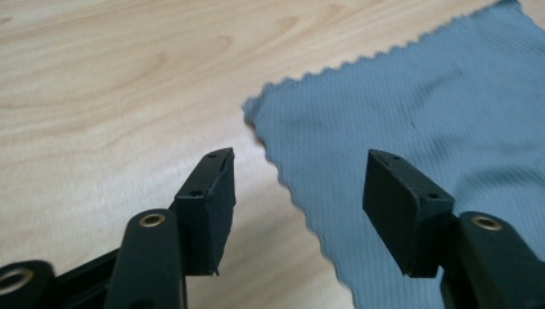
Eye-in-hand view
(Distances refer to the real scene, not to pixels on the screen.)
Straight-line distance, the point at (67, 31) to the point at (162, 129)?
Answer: 9.2cm
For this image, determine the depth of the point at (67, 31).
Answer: 16.9cm
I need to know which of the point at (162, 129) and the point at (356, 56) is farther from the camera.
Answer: The point at (356, 56)
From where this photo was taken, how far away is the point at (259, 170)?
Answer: 14.7cm
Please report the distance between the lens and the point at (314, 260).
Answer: 13.2cm
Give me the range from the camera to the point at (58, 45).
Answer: 16.4cm
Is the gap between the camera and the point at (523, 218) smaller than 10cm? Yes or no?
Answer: No
